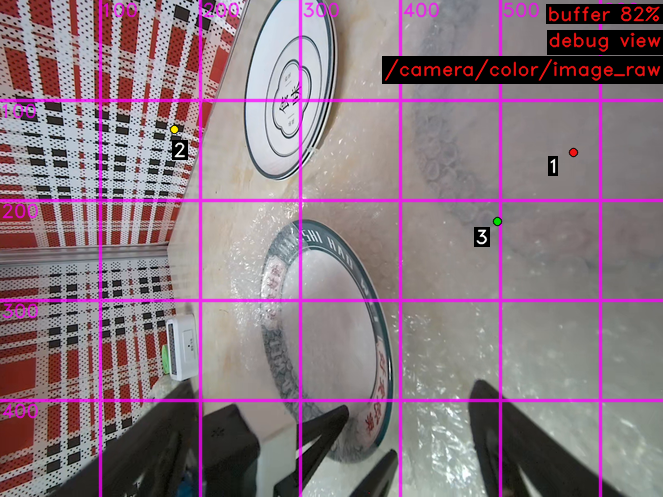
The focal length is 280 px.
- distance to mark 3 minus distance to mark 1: 26 millimeters
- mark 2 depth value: 605 millimeters
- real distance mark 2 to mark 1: 691 millimeters
